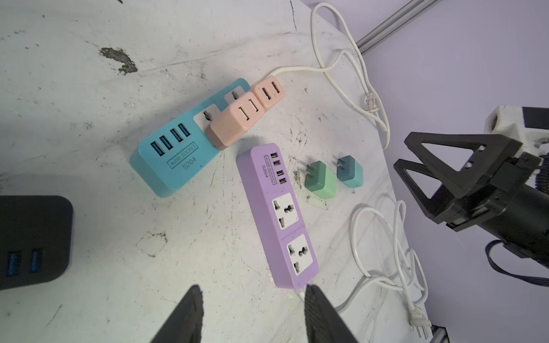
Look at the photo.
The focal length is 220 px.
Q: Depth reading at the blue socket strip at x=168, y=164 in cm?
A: 18.6 centimetres
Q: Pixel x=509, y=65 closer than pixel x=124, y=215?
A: no
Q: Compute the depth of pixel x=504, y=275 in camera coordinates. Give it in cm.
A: 49.8 centimetres
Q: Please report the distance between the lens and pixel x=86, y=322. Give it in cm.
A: 14.9 centimetres
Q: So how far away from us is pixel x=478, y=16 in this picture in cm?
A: 54.1 centimetres
